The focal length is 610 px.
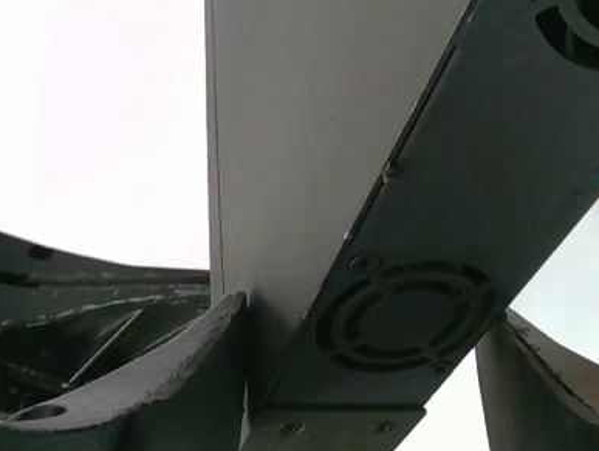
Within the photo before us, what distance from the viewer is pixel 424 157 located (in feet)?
0.297

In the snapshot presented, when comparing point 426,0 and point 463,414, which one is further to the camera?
point 463,414

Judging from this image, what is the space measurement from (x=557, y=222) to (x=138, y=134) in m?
0.904

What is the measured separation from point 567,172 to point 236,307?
0.080 metres

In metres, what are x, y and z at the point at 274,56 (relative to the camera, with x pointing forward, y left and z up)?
(0.168, 0.007, 0.047)

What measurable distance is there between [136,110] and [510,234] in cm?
90.5

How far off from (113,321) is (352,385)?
0.549 feet

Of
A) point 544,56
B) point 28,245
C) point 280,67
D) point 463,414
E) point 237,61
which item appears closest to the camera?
point 544,56

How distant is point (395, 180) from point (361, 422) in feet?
0.256

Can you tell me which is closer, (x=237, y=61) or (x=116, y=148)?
(x=237, y=61)

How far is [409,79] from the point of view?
0.283ft

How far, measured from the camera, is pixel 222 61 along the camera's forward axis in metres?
0.253

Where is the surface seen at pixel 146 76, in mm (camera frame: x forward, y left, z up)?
(950, 232, 228)

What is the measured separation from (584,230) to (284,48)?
0.377m

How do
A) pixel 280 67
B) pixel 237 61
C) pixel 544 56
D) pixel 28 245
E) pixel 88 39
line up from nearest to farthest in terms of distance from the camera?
pixel 544 56 < pixel 280 67 < pixel 237 61 < pixel 28 245 < pixel 88 39

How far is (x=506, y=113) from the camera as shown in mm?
86

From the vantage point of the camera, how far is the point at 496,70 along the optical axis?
0.264ft

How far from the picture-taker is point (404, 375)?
137 mm

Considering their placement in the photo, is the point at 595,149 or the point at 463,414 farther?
the point at 463,414

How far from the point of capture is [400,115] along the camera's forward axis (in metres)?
0.088

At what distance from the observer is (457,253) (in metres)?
0.108

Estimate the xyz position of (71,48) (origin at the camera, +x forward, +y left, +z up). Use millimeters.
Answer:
(915, 330, 259)

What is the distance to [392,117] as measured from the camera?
0.090 metres
